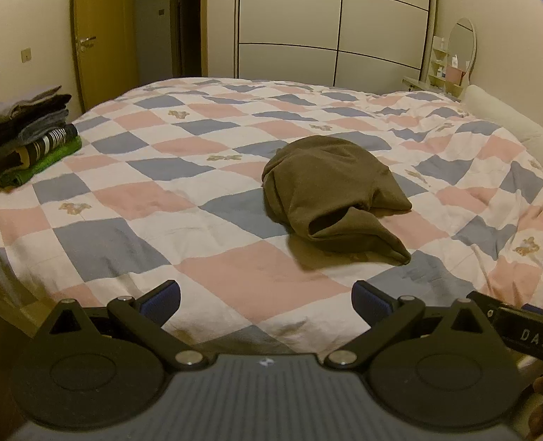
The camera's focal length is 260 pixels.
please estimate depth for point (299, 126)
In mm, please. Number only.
783

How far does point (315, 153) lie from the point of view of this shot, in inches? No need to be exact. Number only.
18

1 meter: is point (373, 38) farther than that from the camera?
yes

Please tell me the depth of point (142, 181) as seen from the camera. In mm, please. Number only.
496

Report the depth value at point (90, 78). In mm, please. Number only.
1530

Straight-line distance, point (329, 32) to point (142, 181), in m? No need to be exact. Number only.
2.15

